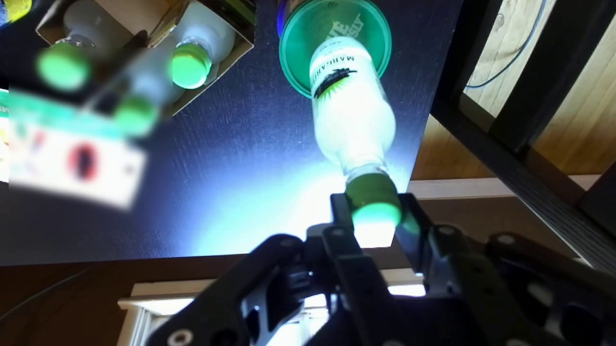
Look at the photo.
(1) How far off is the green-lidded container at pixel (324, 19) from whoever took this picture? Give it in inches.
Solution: Maybe 10.2 in.
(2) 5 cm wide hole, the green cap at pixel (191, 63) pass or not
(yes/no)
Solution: yes
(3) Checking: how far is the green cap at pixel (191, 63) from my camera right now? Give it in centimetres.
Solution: Depth: 22.9 cm.
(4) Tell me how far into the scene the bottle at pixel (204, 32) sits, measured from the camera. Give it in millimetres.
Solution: About 262 mm.
